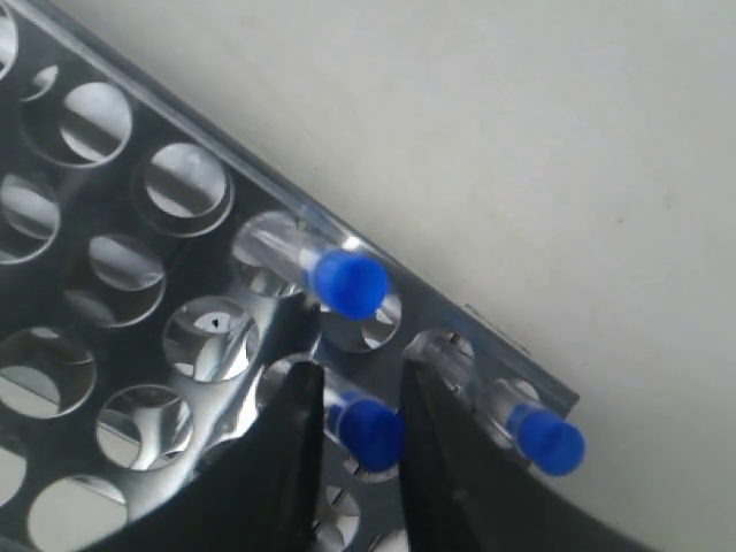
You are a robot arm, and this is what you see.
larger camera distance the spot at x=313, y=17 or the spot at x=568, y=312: The spot at x=568, y=312.
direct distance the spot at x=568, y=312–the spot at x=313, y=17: 6.5 inches.
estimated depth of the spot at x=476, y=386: 6.0 inches.
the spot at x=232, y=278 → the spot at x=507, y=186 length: 5.7 inches.
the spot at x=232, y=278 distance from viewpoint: 5.2 inches.
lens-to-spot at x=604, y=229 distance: 10.0 inches.
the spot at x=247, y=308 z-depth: 5.3 inches.
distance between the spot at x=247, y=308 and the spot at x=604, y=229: 7.1 inches.
